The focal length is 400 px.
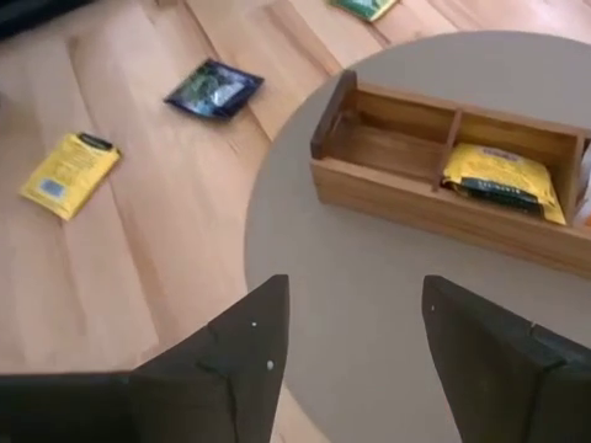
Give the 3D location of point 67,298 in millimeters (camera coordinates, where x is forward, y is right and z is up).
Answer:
(308, -170, -58)

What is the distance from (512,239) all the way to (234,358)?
0.23 meters

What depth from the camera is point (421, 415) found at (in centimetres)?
22.8

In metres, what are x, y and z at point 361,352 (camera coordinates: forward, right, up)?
(0.250, 0.042, -0.083)

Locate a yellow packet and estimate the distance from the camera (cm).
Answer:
(504, 180), 23.1 cm

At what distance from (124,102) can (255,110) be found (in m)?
0.13

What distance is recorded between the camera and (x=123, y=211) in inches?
13.16

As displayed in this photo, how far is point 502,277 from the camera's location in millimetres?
254

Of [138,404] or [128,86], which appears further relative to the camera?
[128,86]

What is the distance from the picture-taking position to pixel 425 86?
33.6 centimetres

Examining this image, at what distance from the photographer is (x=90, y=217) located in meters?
0.34

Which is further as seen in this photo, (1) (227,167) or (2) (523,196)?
(1) (227,167)

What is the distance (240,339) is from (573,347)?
2.21 inches

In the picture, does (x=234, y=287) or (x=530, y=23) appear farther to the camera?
(x=530, y=23)

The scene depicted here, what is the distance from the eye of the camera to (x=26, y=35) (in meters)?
0.47

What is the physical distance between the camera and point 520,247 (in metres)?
0.25

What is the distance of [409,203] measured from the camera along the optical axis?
0.26 m

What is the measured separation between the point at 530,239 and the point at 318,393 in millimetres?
161
